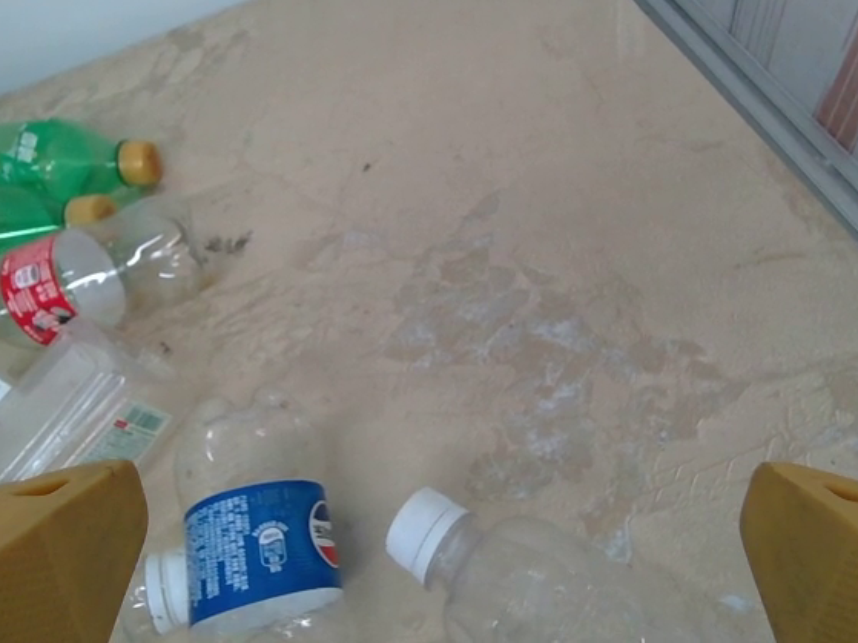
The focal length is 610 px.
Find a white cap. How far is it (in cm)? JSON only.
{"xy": [427, 517], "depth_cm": 22.5}
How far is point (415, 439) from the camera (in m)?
0.288
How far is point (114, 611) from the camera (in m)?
0.088
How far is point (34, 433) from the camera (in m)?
0.260
